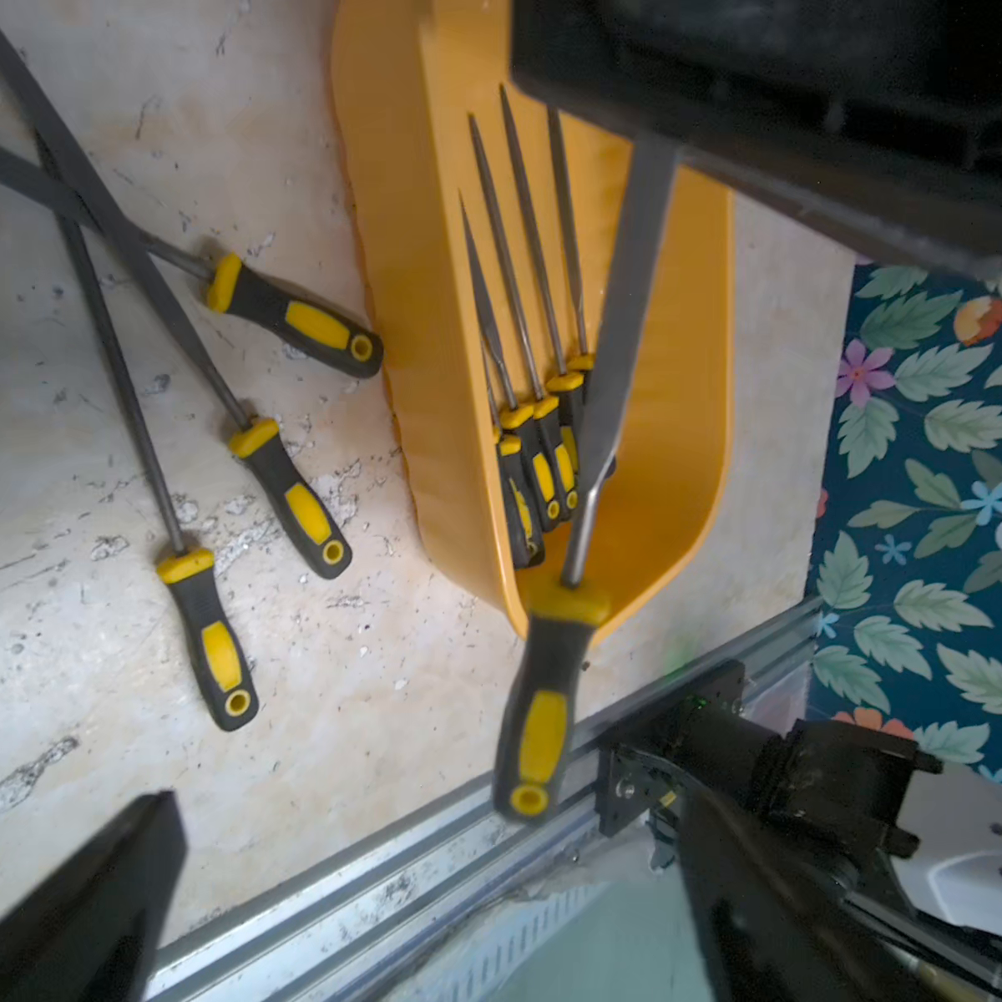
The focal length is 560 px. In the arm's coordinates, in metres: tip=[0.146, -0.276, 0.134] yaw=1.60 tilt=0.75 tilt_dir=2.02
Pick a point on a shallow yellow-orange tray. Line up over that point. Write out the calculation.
Shallow yellow-orange tray: pixel (418, 53)
Going straight down, the gripper lands at: (214, 618)
Offset right in the image ≈ 0.044 m
Offset up in the image ≈ 0.146 m
Image right, in the arm's axes = (cos(yaw), sin(yaw)) = (cos(1.60), sin(1.60)) = (-0.029, 1.000)
Image up, in the arm's axes = (-sin(yaw), cos(yaw)) = (-1.000, -0.029)
Move = offset right × image right + offset up × image up = 0.044 × (-0.029, 1.000) + 0.146 × (-1.000, -0.029) = (-0.147, 0.040) m
Target = tip + move = (0.146, -0.276) + (-0.147, 0.040) = (-0.001, -0.236) m
Distance to move = √((-0.147)² + 0.040²) = 0.152 m
Lined up already (within 0.02 m)? 0.152 ≥ 0.02, so no
